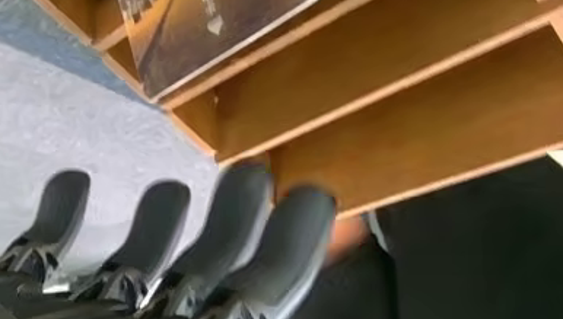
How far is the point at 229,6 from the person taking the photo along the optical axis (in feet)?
0.43

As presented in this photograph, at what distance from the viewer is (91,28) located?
155mm

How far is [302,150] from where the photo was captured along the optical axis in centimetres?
19.2

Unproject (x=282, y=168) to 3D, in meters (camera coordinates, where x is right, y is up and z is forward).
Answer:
(-0.001, -0.003, 0.196)

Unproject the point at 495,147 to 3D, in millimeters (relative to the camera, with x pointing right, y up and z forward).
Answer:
(50, 3, 159)

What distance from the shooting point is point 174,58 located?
140 mm

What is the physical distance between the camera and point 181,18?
0.455 ft

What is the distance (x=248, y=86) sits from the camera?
17.9 centimetres

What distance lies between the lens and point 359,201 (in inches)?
6.95

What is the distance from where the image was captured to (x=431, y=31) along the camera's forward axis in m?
0.15

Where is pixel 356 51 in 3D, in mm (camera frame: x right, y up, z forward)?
(18, 26, 160)

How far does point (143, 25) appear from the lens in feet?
0.47
